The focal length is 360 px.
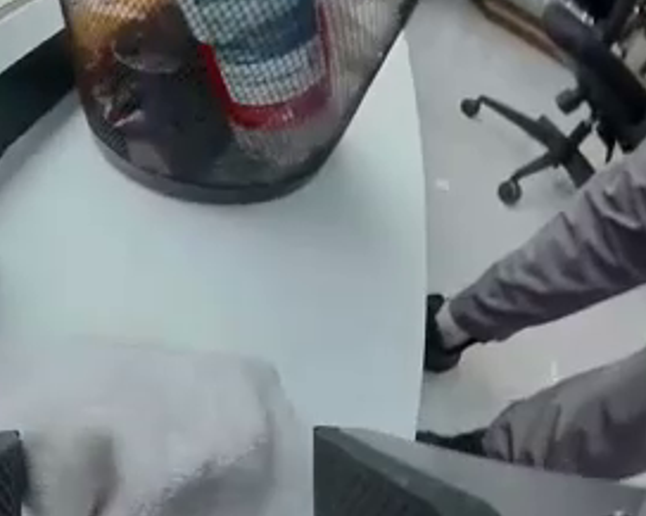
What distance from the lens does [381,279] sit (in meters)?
0.221

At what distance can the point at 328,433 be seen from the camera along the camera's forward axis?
9.4cm

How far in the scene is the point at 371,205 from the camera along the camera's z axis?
0.825 ft

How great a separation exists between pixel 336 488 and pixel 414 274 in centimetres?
16.2

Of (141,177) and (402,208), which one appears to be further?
(402,208)

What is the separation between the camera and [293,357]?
17.5cm

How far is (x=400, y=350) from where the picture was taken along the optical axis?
19.9cm

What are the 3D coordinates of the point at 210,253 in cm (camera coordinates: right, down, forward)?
(-5.9, -0.3, 18.8)

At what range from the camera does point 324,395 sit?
0.556 feet

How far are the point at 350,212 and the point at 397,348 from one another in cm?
8.9

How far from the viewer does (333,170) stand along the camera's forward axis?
0.848 feet

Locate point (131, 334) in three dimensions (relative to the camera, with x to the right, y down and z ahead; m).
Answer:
(-0.087, 0.037, 0.149)

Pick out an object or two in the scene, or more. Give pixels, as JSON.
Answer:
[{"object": "crumpled white cloth", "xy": [143, 455]}]

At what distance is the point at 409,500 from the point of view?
0.066 m

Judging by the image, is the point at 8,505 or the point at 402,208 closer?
the point at 8,505

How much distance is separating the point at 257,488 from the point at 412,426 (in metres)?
0.081

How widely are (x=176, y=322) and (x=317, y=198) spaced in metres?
0.122

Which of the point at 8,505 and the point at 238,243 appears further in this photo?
the point at 238,243
